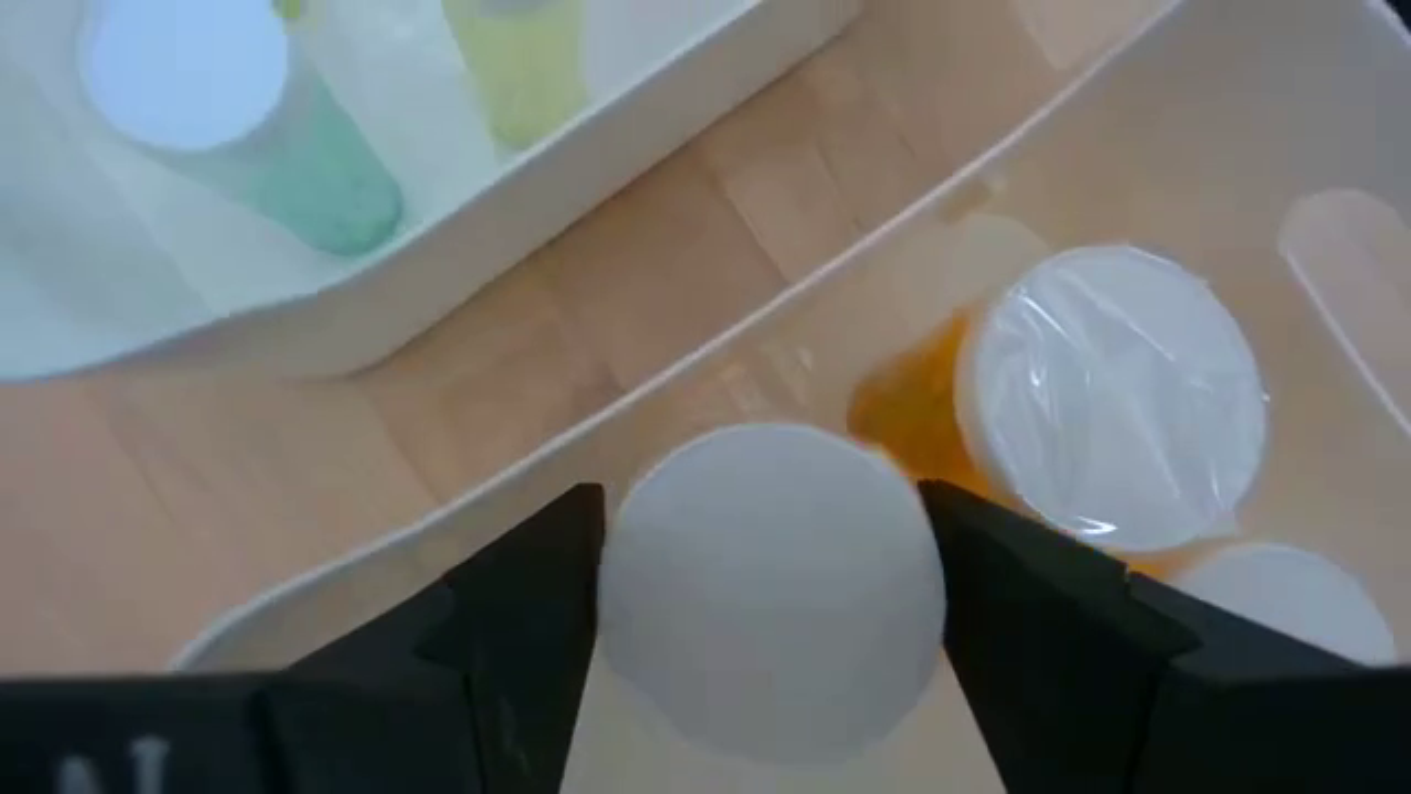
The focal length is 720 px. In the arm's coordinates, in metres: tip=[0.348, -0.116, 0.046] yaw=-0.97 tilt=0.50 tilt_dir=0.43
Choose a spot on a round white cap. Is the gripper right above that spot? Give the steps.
Round white cap: at (772, 603)
Going straight down, the gripper lands at: (770, 514)
Offset right in the image ≈ -0.004 m
Offset up in the image ≈ -0.011 m
Image right, in the arm's axes = (cos(yaw), sin(yaw)) = (cos(-0.97), sin(-0.97)) = (0.565, -0.825)
Image up, in the arm's axes = (-sin(yaw), cos(yaw)) = (0.825, 0.565)
Move = offset right * image right + offset up * image up = -0.004 * (0.565, -0.825) + (-0.011) * (0.825, 0.565) = (-0.011, -0.003) m
Goal = tip + move = (0.348, -0.116) + (-0.011, -0.003) = (0.337, -0.119) m
Length of the move = sqrt((-0.011)^2 + (-0.003)^2) = 0.011 m
Lined up (within 0.02 m)? 0.011 < 0.02, so yes
